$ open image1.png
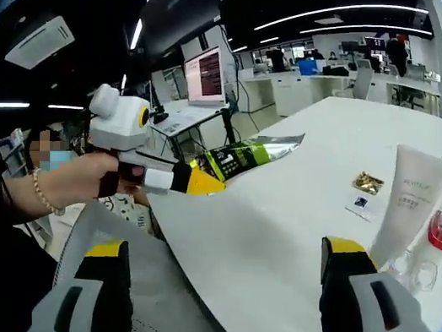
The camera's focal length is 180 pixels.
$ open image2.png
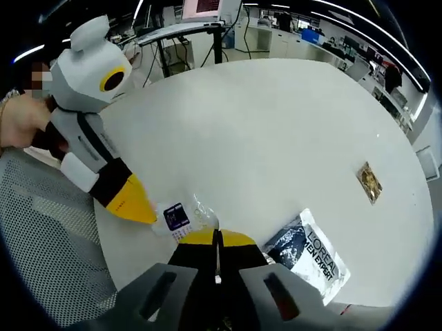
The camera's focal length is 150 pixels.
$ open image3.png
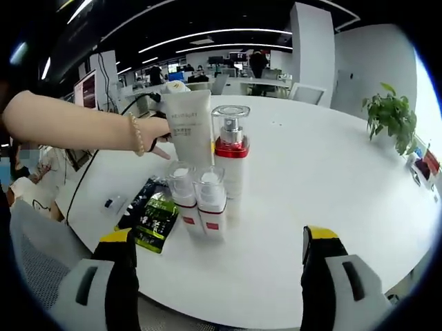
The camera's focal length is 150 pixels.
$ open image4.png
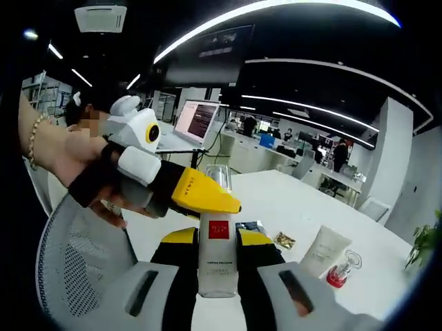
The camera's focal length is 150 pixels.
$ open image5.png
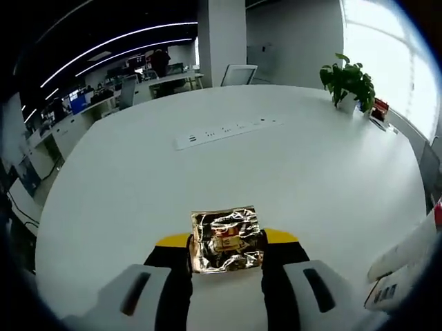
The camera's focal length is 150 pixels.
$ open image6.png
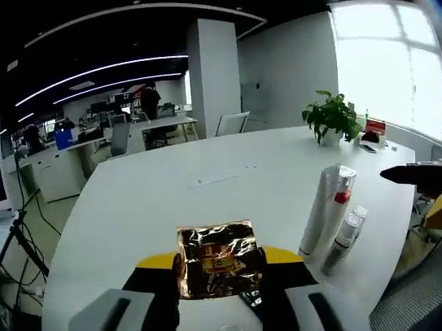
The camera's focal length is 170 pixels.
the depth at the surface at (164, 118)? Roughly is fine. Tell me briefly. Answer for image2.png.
Estimated at 223 millimetres.

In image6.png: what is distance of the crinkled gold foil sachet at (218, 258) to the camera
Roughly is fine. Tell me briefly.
Roughly 104 millimetres from the viewpoint.

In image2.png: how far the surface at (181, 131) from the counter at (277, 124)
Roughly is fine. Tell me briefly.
Close to 145 millimetres.

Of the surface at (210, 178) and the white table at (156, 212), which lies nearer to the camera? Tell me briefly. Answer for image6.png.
Closer: the white table at (156, 212)

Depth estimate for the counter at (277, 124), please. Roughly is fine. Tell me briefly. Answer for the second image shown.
208 millimetres from the camera.

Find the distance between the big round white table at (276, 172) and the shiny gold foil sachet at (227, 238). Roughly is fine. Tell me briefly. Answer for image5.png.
Approximately 153 millimetres.

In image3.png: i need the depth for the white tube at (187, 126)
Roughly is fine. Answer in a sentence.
It's about 162 millimetres away.

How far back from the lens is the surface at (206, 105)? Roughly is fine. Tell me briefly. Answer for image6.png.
2780 millimetres.

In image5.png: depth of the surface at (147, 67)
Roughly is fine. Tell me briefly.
Roughly 3223 millimetres.

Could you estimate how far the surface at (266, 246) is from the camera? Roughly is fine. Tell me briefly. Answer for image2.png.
118 millimetres or so.

